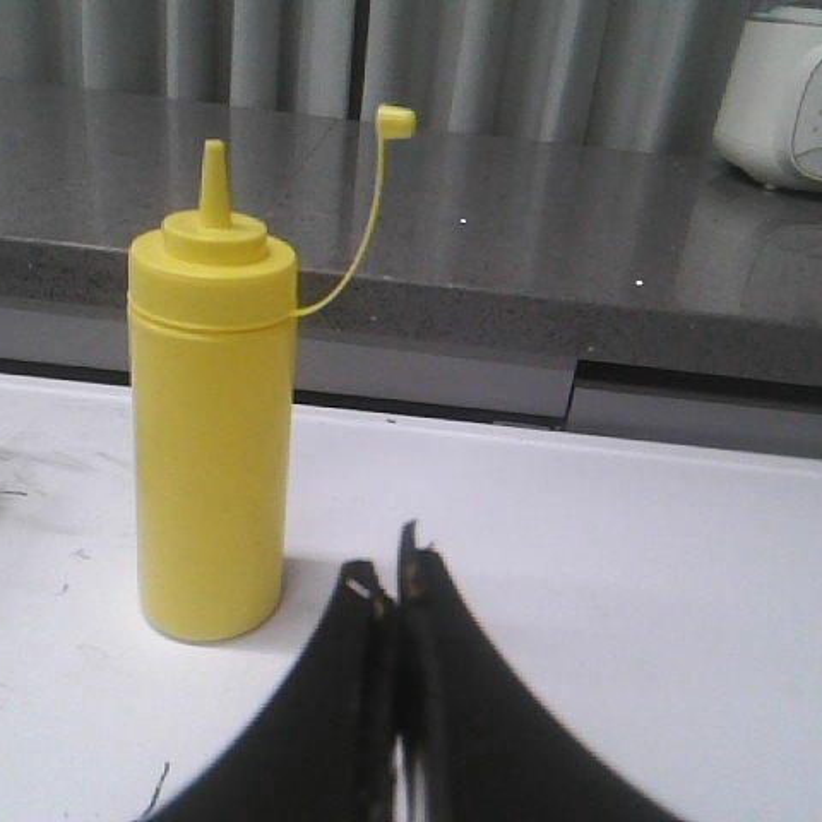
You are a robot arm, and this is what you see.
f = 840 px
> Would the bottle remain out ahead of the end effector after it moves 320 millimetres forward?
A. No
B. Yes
A
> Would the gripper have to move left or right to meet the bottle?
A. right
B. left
B
